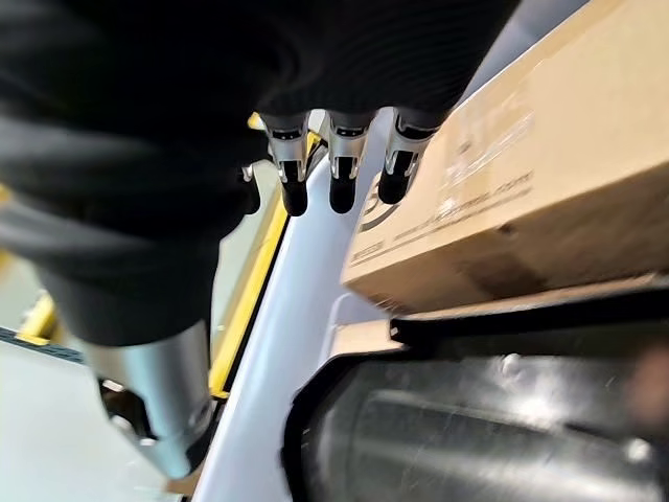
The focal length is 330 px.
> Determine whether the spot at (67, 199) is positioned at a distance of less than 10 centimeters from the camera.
Yes
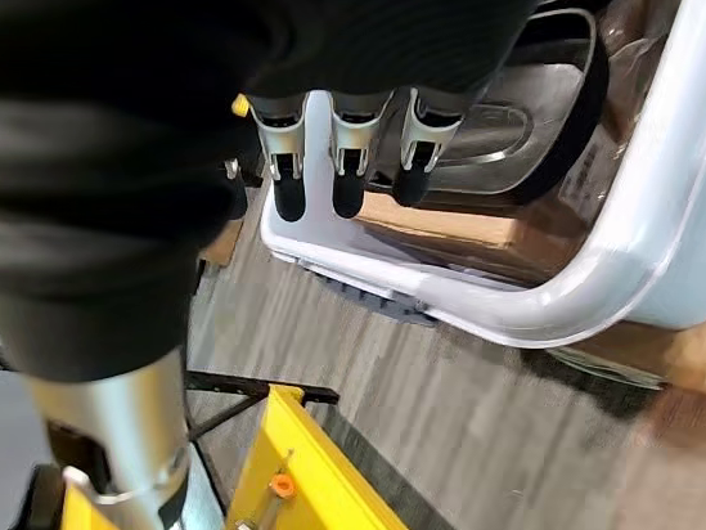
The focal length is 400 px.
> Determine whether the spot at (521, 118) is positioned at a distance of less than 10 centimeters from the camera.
No
